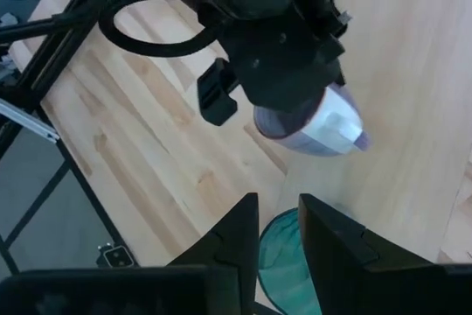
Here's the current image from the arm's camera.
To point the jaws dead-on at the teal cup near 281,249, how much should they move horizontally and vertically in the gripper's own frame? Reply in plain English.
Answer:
The gripper should go 9 millimetres right and 102 millimetres down.
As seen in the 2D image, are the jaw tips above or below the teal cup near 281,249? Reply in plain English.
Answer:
In the 2D image, the jaw tips are above the teal cup near 281,249.
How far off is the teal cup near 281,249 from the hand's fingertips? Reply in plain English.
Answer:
I estimate 144 millimetres.
